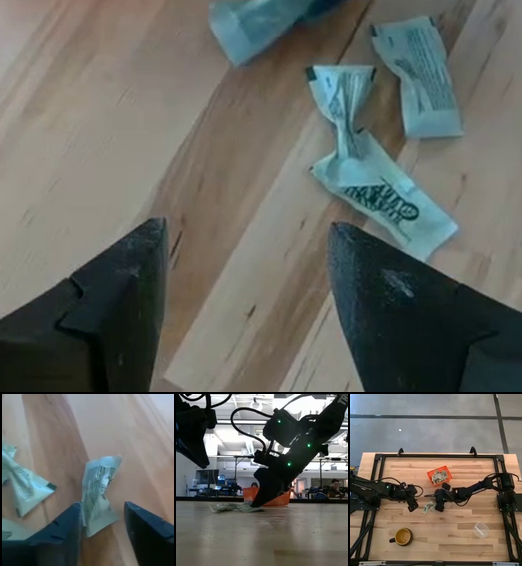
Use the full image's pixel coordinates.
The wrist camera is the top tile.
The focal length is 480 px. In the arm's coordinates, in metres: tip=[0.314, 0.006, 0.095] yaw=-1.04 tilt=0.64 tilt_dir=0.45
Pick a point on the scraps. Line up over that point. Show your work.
Scraps: pixel (370, 168)
Spot straight below the gripper: (224, 273)
Offset right in the picture ≈ 0.063 m
Offset up in the picture ≈ 0.044 m
Picture right, in the arm's axes = (cos(yaw), sin(yaw)) = (cos(-1.04), sin(-1.04)) = (0.506, -0.862)
Picture up, in the arm's axes = (-sin(yaw), cos(yaw)) = (0.862, 0.506)
Move = offset right × picture right + offset up × picture up = 0.063 × (0.506, -0.862) + 0.044 × (0.862, 0.506) = (0.070, -0.032) m
Target = tip + move = (0.314, 0.006) + (0.070, -0.032) = (0.384, -0.026) m
Length of the move = √(0.070² + (-0.032)²) = 0.077 m
Lined up already (within 0.02 m)? 0.077 ≥ 0.02, so no
